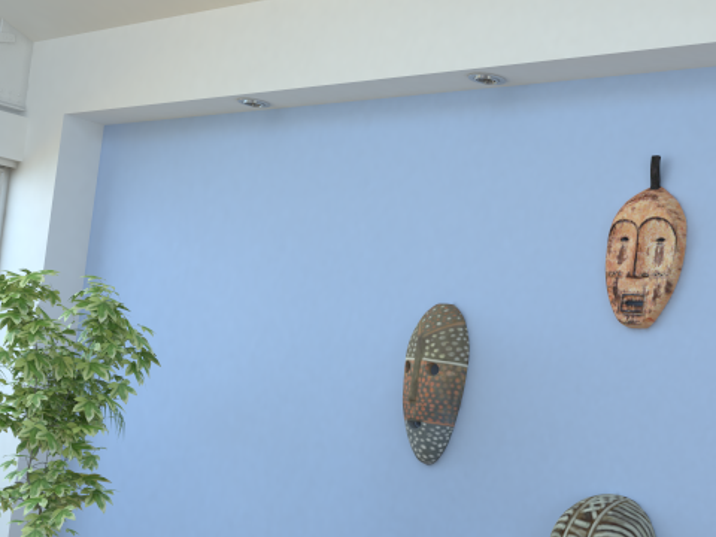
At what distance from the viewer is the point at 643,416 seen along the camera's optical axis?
376cm

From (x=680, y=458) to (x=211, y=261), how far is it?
2375 mm

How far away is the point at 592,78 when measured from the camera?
411cm

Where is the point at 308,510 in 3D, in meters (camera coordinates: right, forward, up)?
(-0.18, 4.75, -0.87)

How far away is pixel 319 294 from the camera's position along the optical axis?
489 cm

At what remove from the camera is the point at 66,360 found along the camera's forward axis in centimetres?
402

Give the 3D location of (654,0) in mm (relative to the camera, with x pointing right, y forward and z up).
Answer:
(833, 3730, 753)

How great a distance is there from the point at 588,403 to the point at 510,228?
66 cm

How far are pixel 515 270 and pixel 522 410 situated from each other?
45cm

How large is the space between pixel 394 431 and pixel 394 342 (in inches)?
12.2

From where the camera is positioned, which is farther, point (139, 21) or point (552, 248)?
point (139, 21)

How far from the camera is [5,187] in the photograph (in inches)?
247

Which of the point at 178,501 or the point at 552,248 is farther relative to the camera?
the point at 178,501

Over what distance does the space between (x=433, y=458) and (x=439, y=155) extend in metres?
1.03

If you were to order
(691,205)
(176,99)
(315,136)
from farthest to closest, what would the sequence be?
1. (176,99)
2. (315,136)
3. (691,205)

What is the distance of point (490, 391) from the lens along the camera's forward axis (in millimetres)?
4207

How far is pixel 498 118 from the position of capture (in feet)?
14.3

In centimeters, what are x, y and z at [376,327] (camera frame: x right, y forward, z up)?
(7, 464, -21)

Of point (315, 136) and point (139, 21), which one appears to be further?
point (139, 21)

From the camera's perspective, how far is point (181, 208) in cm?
561

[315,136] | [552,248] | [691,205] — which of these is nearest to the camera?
[691,205]

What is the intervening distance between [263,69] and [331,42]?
0.37 meters

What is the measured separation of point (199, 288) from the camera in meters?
5.44
